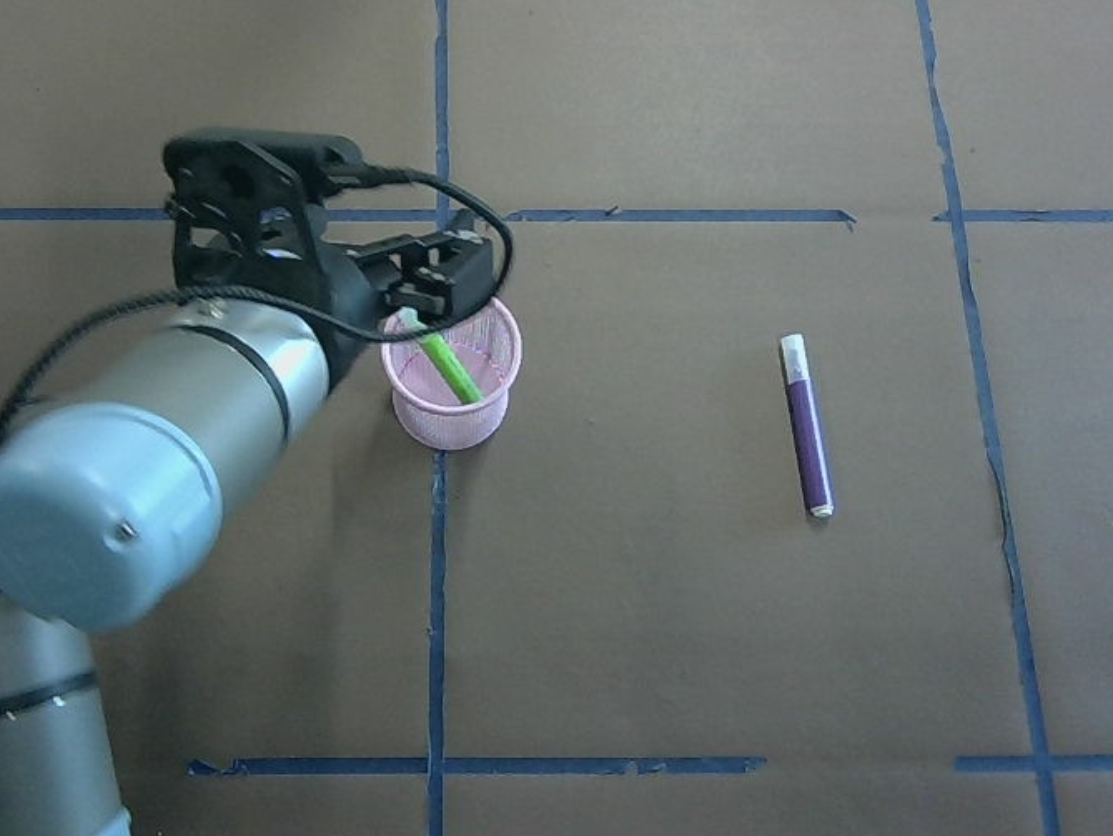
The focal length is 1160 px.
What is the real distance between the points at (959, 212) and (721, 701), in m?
0.422
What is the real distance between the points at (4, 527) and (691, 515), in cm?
52.8
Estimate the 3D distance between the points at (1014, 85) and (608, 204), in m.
0.350
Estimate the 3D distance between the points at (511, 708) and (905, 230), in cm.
46.9
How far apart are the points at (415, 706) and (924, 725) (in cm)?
33.6
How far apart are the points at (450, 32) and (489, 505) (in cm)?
39.6
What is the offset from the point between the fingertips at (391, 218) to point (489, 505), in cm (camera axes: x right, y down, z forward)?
6.0, 18.5, 14.8
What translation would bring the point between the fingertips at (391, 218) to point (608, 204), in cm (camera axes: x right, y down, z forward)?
15.3, -3.8, 23.0
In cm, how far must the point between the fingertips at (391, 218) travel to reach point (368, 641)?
29.6
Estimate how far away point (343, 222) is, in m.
0.894
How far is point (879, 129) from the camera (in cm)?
93.1
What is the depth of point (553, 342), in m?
0.858
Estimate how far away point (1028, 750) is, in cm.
76.3
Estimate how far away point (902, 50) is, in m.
0.954
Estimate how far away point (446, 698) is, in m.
0.773
